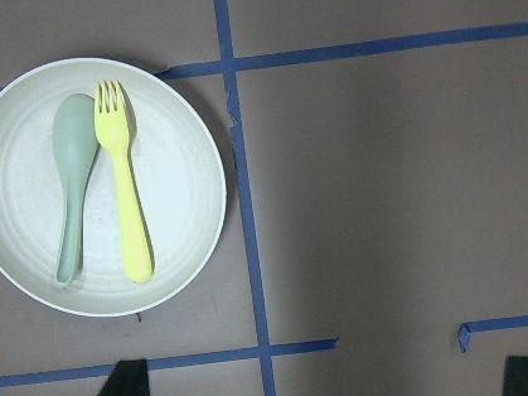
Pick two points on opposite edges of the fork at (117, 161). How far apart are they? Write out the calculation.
Real size ≈ 15.9 cm
Opposite edges: (104, 81), (138, 281)
Apparent size = √((138 - 104)² + (281 - 81)²) = 203 px
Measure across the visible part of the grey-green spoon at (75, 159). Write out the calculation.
Real size ≈ 14.2 cm
Opposite edges: (75, 95), (75, 273)
Apparent size = 273 - 95 = 178 px
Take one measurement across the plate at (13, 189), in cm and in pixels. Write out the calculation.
Real size ≈ 20.1 cm
Opposite edges: (95, 58), (95, 315)
Apparent size = 315 - 58 = 257 px
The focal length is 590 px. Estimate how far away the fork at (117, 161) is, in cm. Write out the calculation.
Depth = focal length · real size / apparent size = 590 · 15.9 / 203 = 46.2 cm
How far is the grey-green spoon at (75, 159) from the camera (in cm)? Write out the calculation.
Depth = focal length · real size / apparent size = 590 · 14.2 / 178 = 47.1 cm
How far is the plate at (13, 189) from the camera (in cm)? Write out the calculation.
Depth = focal length · real size / apparent size = 590 · 20.1 / 257 = 46.1 cm
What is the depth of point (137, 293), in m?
0.483
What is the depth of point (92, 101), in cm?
45.2
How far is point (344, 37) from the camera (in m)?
0.448
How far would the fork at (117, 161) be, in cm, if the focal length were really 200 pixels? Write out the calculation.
Depth = focal length · real size / apparent size = 200 · 15.9 / 203 = 15.7 cm
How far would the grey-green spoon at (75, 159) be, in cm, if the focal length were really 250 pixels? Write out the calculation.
Depth = focal length · real size / apparent size = 250 · 14.2 / 178 = 19.9 cm
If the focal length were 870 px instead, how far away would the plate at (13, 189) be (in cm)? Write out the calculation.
Depth = focal length · real size / apparent size = 870 · 20.1 / 257 = 68.0 cm
